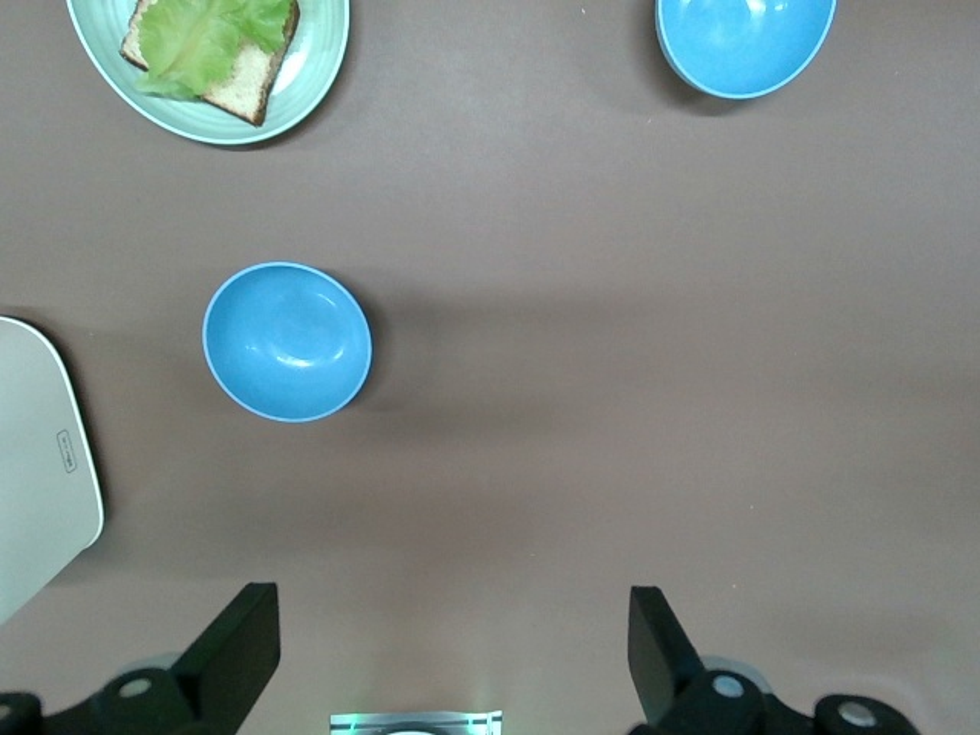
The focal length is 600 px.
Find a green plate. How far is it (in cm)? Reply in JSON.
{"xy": [311, 65], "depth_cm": 46.5}
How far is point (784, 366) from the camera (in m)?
0.579
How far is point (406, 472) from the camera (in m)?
0.587
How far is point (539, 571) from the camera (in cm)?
63.5
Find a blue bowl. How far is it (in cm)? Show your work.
Position in the image: (287, 336)
Endpoints: (204, 342), (371, 342)
Size in pixels = 371 - 204 = 167 px
Real size ~ 13.3 cm
Distance from the camera = focal length * real size / size in pixels = 600 * 13.3 / 167 = 47.8 cm
